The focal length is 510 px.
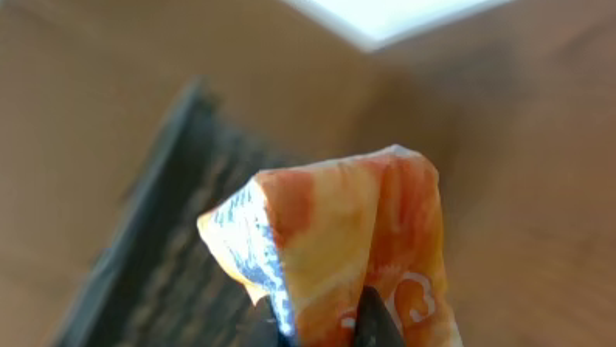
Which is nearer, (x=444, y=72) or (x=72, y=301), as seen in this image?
(x=444, y=72)

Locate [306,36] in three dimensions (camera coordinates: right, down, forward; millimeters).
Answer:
(-3, -249, 903)

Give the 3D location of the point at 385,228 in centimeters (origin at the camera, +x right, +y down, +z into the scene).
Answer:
(1.5, 1.0, 9.7)

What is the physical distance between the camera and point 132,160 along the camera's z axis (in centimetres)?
82.6

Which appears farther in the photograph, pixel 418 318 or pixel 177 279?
pixel 177 279

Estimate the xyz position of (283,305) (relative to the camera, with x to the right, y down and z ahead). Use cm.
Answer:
(-0.4, 2.1, 8.1)

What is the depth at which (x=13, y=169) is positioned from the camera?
0.78 meters

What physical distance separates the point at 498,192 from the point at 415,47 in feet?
1.21

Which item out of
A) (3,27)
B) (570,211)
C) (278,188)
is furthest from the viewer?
(3,27)

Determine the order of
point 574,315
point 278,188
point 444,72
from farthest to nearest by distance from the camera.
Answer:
point 444,72 → point 574,315 → point 278,188

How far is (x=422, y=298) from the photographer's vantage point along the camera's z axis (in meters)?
0.10

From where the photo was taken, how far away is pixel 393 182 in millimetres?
97

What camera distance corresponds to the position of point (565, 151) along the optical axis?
0.41m

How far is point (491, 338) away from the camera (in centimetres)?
39.0

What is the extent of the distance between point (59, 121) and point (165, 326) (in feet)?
1.64

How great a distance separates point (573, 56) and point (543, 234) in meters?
0.17

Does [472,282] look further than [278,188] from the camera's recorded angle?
Yes

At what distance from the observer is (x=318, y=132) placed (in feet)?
3.01

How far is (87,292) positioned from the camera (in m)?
0.41

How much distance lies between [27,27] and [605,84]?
2.577 feet

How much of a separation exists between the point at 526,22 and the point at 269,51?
1.534 feet

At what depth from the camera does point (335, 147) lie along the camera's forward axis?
86.9cm

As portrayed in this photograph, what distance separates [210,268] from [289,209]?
1.211 ft
